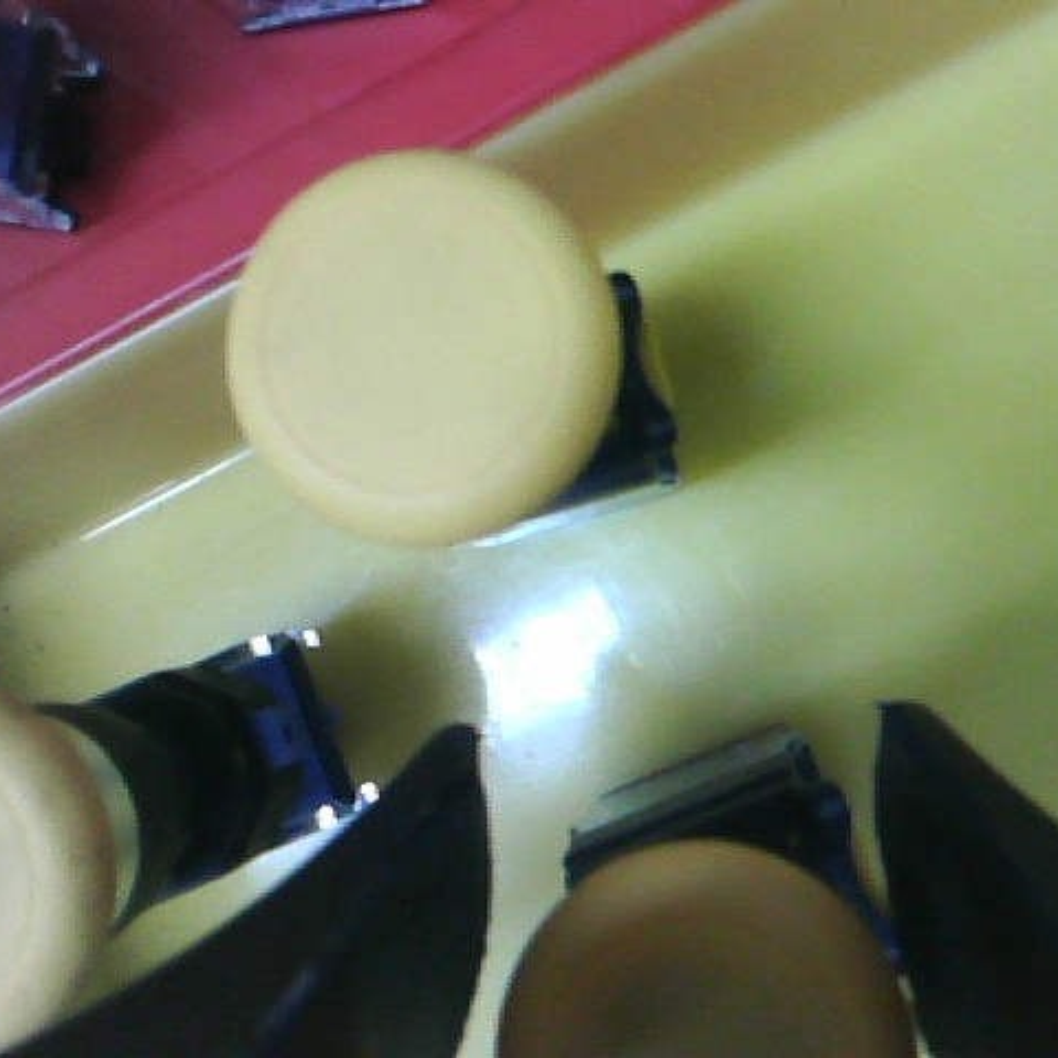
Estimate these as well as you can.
1. Planning a pinch grasp: is the round yellow mushroom-cap push button at pixel x=426, y=325 narrower than the 0.06 meters finger gap?
Yep.
2. Give the depth of the round yellow mushroom-cap push button at pixel x=426, y=325 relative to the camera. I need it in m. Number only.
0.105
